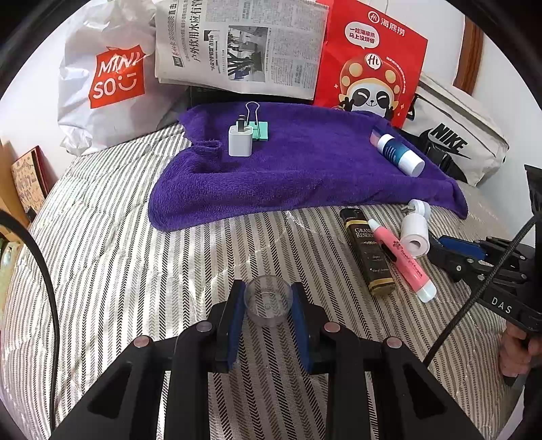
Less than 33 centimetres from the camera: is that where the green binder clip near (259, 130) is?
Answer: Yes
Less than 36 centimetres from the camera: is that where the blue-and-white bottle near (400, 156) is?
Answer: Yes
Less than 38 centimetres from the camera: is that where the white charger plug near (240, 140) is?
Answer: Yes
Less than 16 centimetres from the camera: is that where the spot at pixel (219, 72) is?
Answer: No
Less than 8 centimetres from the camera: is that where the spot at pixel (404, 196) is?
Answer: No
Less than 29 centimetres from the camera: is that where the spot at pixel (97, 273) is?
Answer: Yes
